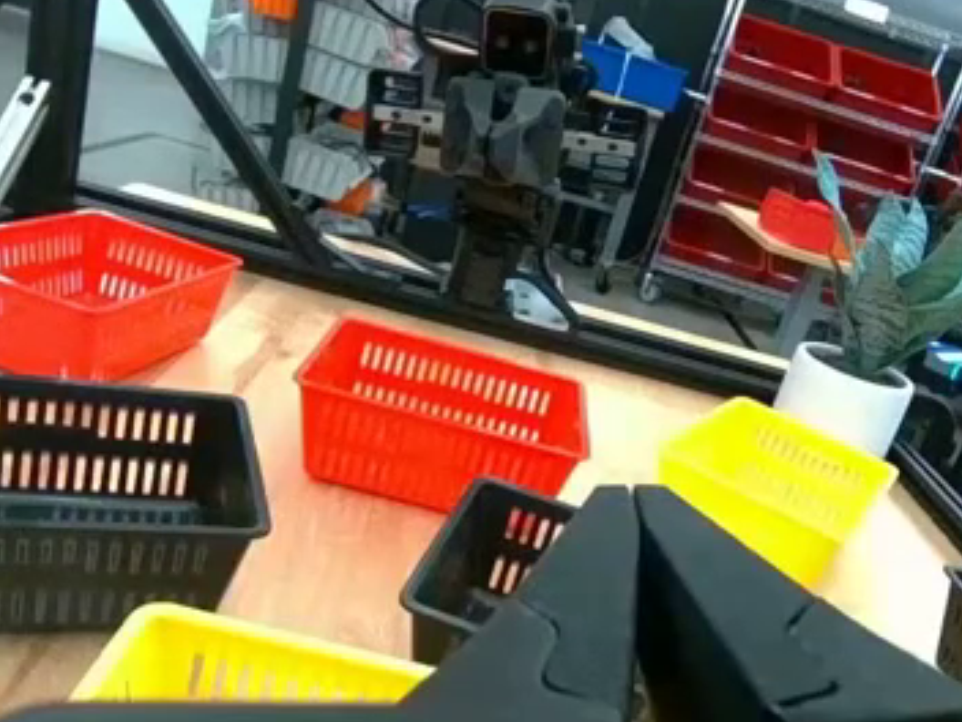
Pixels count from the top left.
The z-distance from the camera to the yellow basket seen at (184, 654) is 0.253 metres.
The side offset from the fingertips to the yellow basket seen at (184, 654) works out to 0.112 metres left.
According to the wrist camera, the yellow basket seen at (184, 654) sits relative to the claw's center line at 0.109 metres down.
